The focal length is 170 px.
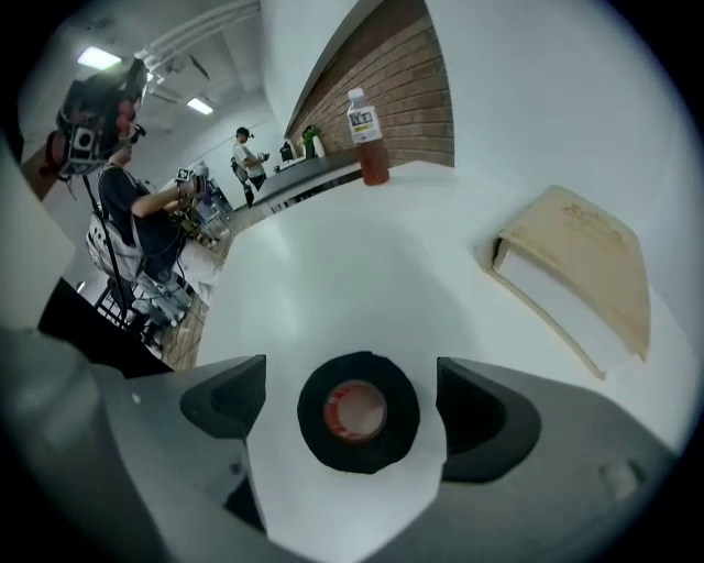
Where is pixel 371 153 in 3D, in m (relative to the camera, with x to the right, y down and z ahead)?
(0.041, -0.282, 0.309)

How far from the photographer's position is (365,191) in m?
0.340

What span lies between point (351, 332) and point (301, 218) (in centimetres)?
28.4

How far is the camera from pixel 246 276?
0.816 feet

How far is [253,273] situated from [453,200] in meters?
0.356

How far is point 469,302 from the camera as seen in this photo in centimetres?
13.1

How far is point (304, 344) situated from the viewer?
148 millimetres

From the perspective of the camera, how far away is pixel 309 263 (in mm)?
224

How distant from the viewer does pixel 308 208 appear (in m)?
0.364

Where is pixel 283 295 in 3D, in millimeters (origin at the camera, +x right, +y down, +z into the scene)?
(-86, 16, 197)

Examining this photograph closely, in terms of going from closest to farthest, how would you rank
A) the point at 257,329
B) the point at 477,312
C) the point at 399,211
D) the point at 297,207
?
the point at 477,312, the point at 257,329, the point at 399,211, the point at 297,207

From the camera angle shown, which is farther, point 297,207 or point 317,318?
point 297,207

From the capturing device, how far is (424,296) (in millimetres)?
148

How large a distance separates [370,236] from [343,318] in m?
0.125

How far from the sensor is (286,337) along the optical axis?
6.21 inches

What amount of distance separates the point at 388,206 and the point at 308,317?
0.229 metres

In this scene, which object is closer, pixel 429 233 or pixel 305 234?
pixel 429 233

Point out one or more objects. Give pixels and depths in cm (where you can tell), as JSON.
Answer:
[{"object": "tan book", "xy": [578, 276]}, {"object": "white table", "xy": [331, 265], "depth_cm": 20.9}]
